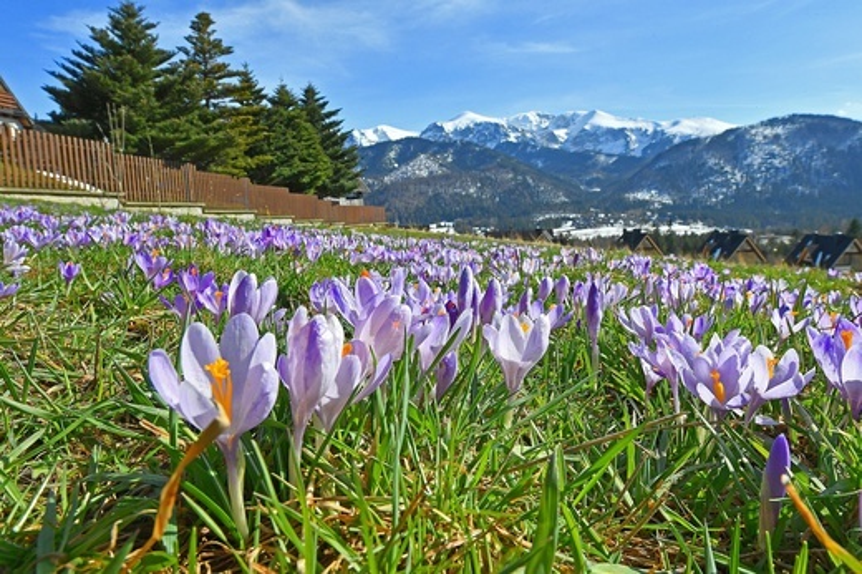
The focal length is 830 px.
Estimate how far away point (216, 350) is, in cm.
39.5
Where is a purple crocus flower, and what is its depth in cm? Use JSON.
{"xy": [222, 389], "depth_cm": 39.4}
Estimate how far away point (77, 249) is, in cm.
51.3
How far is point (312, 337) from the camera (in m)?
0.398
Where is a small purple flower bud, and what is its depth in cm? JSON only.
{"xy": [773, 483], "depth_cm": 40.2}
